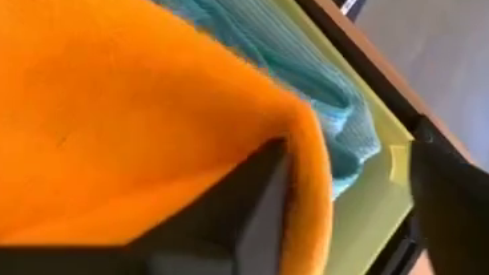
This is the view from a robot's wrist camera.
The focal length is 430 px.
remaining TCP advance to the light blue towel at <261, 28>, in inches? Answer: Around 2.3 in forward.
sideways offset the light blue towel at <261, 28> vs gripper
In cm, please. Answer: About 2.5 cm left, I think.
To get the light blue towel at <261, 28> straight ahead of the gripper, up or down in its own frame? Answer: The gripper should go up.
